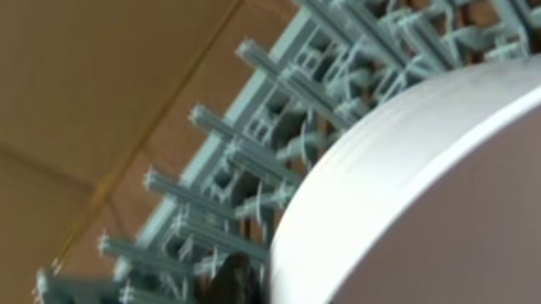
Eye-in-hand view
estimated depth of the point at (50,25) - 44.4cm.
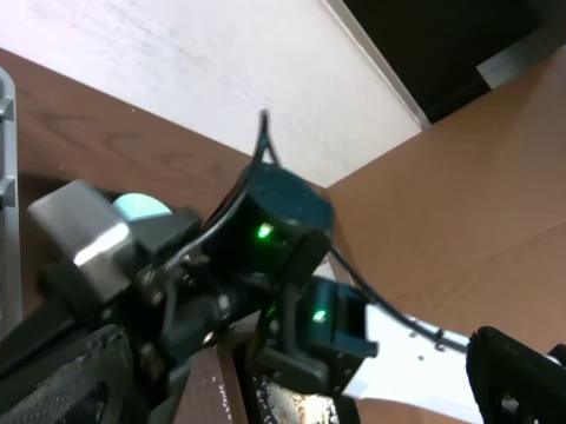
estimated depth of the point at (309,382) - 25.5cm.
